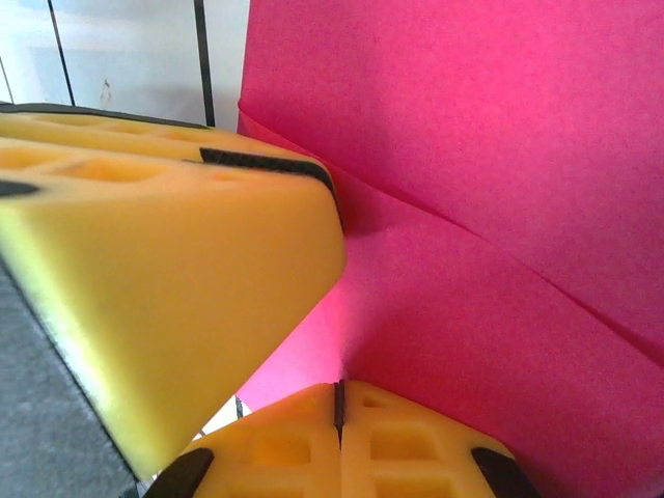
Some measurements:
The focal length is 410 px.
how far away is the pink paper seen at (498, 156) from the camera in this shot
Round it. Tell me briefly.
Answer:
Approximately 6 cm.
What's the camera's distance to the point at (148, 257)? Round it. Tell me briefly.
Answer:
Depth: 4 cm.
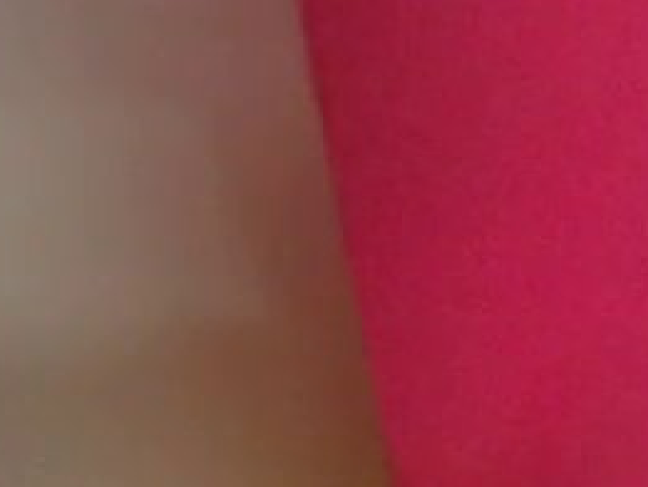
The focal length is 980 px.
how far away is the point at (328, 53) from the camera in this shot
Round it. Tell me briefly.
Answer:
Approximately 8 cm.
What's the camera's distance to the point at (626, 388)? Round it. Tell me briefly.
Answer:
Depth: 9 cm.
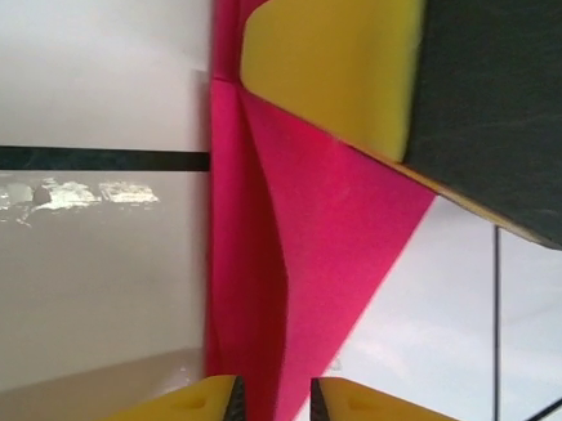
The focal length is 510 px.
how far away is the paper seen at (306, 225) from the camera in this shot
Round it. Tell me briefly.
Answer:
Approximately 12 cm.
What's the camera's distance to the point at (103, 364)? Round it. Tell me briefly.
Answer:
Depth: 9 cm.
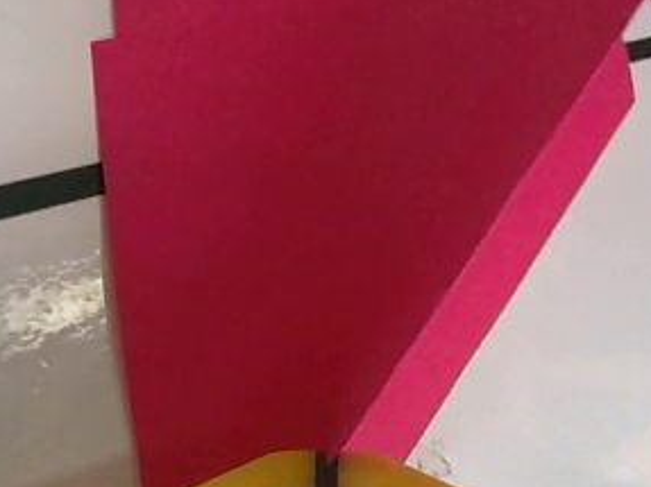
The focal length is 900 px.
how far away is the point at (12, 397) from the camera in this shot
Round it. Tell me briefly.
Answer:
Approximately 10 cm.
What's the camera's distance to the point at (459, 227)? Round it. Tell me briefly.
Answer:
Depth: 10 cm.
